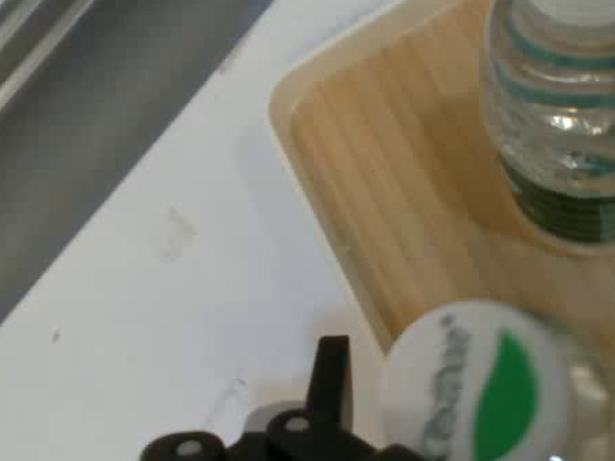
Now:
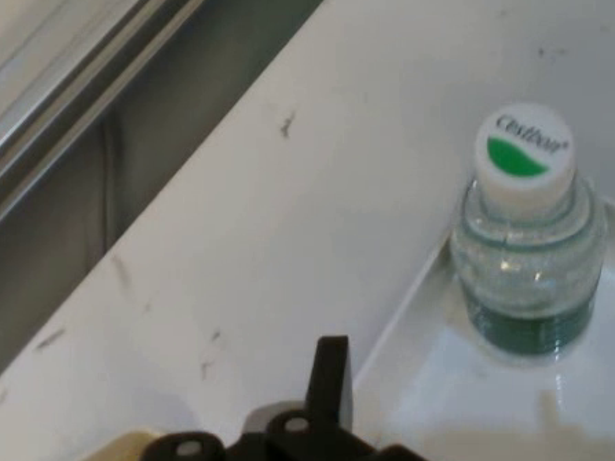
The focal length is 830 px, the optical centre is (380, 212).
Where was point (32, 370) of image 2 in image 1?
out of view
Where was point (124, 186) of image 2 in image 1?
out of view
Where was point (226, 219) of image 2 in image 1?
out of view
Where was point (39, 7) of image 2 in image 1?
out of view
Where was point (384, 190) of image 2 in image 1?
out of view
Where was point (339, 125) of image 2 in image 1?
out of view
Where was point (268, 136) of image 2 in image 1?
out of view
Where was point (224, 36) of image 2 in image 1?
out of view
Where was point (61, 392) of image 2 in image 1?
out of view
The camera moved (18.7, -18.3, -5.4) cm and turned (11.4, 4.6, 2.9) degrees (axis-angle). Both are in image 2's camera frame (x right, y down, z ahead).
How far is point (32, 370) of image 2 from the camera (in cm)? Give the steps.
In image 1: out of view, so can't triangulate
Estimated depth ≈ 46.1 cm
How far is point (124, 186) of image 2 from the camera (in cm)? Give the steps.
In image 1: out of view, so can't triangulate
Estimated depth ≈ 77.1 cm
